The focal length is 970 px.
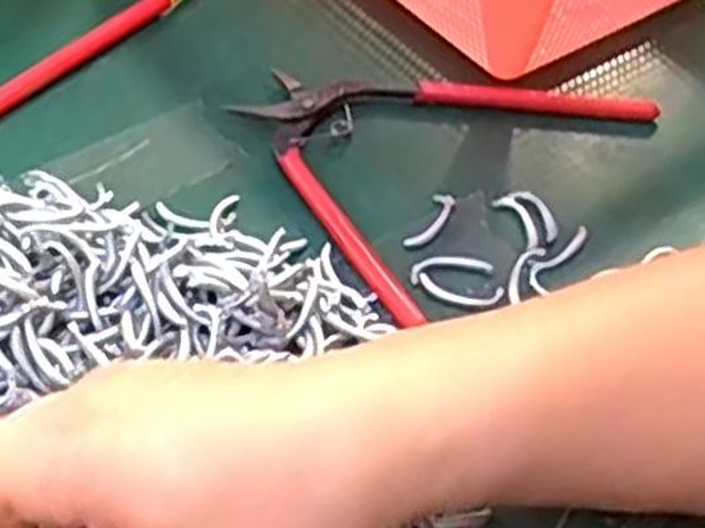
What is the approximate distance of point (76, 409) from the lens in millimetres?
214

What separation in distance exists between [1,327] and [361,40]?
8.40 inches

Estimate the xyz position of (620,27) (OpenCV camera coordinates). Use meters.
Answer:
(0.122, -0.108, 0.439)

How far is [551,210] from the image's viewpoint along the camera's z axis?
0.365 metres

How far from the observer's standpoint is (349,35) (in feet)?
1.452

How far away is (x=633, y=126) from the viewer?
15.54 inches

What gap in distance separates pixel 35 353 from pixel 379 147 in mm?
156

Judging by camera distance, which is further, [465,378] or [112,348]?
[112,348]

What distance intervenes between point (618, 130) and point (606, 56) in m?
0.075

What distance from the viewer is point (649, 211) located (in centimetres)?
36.6

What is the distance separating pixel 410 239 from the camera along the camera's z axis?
35.6cm

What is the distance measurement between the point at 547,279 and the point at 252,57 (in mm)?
172

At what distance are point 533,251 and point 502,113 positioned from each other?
7.9 cm

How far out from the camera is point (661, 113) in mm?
400

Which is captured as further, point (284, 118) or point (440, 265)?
point (284, 118)

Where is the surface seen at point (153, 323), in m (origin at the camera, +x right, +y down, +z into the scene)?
(-0.065, 0.019, 0.321)

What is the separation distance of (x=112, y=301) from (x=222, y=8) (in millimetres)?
185

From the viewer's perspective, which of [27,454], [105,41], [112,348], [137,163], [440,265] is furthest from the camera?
[105,41]

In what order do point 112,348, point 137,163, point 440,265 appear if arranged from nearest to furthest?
point 112,348 → point 440,265 → point 137,163

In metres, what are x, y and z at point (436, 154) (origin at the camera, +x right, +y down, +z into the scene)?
(0.034, -0.044, 0.388)

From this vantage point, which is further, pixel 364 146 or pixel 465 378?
pixel 364 146

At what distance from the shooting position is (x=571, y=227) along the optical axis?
0.361 metres

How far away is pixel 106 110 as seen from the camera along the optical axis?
40.7 centimetres
